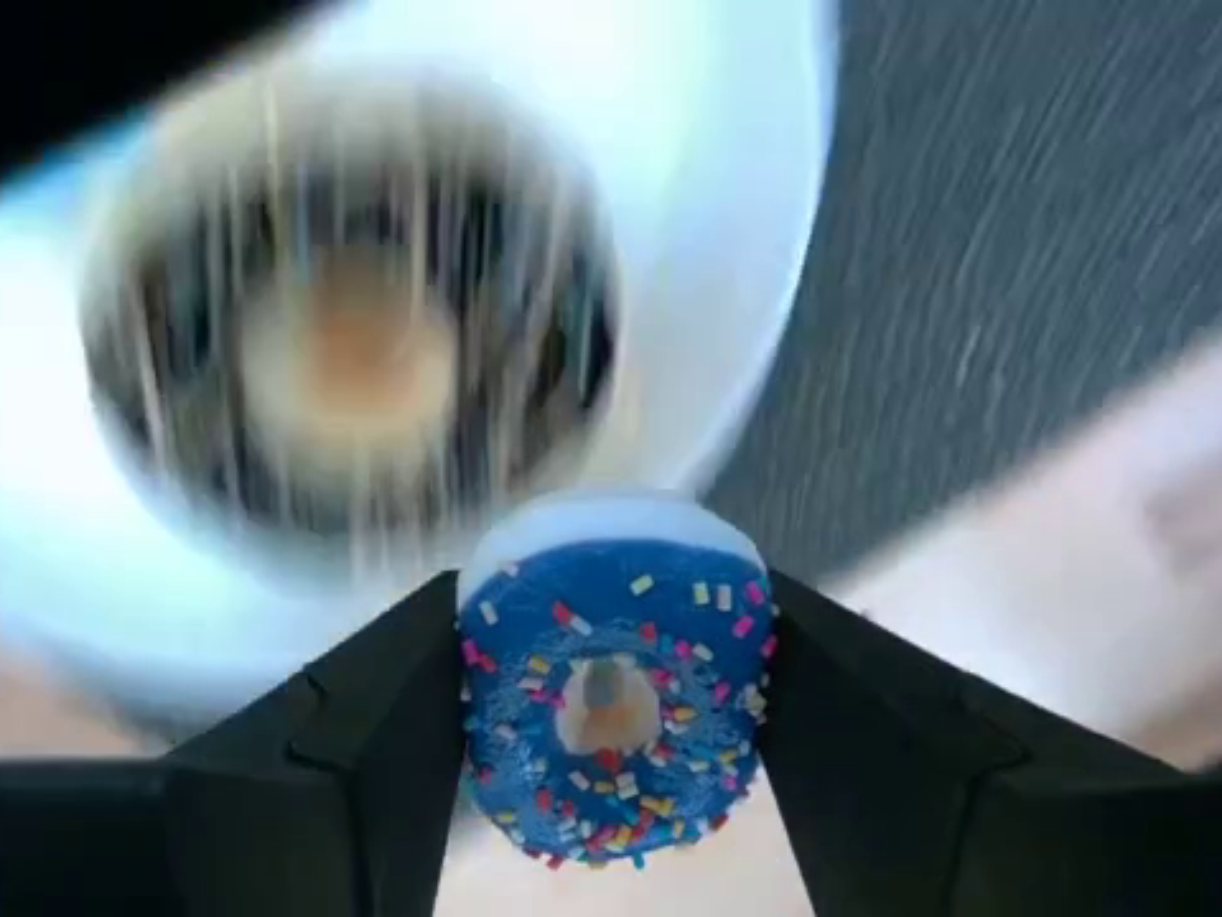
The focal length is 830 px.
**Question:** please estimate depth for the blue sprinkled donut at x=614, y=584
A) 32.9 inches B) 7.1 inches C) 15.3 inches D) 3.3 inches
**Answer:** D)

**Question:** Judging by the image, how wide do you think the blue sprinkled donut at x=614, y=584 is?
A) 2.6 inches B) 5.4 inches C) 11.0 inches D) 1.3 inches
**Answer:** D)

